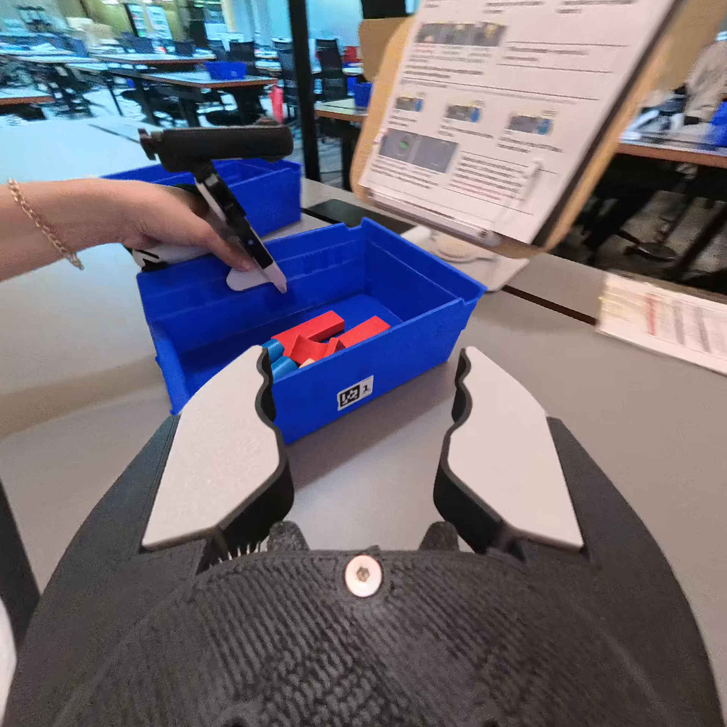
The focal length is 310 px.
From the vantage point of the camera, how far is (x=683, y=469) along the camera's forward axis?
0.915 feet

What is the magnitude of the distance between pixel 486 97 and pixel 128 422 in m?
0.547

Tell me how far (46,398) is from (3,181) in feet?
2.786

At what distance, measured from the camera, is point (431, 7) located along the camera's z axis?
0.396 metres

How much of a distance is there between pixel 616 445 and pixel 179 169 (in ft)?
1.617

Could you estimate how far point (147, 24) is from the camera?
15.240 ft

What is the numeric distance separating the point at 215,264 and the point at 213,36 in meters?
6.940

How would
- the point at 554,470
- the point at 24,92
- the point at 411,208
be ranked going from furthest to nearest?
the point at 24,92 > the point at 411,208 > the point at 554,470

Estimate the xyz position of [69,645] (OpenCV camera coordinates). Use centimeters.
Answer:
(-4.4, 4.2, 4.5)

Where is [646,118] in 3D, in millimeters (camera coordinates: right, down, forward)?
(1150, -996, 1239)

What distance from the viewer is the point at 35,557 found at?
22.3cm

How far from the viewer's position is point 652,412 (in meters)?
0.323

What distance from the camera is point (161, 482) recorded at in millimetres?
69

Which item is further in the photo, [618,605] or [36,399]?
[36,399]

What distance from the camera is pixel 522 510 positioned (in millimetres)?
64

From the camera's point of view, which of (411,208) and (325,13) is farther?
(325,13)

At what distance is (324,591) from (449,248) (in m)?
0.585

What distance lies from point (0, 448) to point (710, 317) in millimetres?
859

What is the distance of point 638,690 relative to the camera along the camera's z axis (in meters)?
0.040

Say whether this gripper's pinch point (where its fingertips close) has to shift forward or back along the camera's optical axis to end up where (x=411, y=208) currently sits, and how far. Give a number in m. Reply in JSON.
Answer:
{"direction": "forward", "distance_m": 0.285}

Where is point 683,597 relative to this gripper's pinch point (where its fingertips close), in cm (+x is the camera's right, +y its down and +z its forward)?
(5.3, 4.7, -9.4)

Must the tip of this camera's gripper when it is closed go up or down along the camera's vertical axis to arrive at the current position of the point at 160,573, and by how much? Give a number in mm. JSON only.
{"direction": "down", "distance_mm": 44}

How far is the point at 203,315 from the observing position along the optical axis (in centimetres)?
35.2

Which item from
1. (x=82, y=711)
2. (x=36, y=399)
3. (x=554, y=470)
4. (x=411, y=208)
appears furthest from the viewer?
(x=411, y=208)

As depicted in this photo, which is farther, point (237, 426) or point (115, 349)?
point (115, 349)

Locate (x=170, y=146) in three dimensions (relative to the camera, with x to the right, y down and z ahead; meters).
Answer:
(-0.170, -0.192, 0.269)

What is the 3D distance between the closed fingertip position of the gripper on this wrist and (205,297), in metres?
0.275
